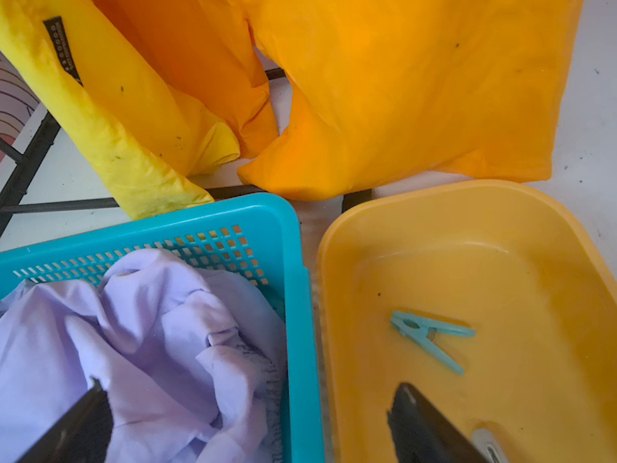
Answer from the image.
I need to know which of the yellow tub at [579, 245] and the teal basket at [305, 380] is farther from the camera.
the yellow tub
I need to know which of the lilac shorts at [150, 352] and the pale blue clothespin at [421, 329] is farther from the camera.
the pale blue clothespin
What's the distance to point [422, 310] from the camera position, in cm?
about 30.3cm
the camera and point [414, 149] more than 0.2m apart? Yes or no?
yes
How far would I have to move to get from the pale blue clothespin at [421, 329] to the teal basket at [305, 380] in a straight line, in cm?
about 12.4cm
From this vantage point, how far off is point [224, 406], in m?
about 0.204m
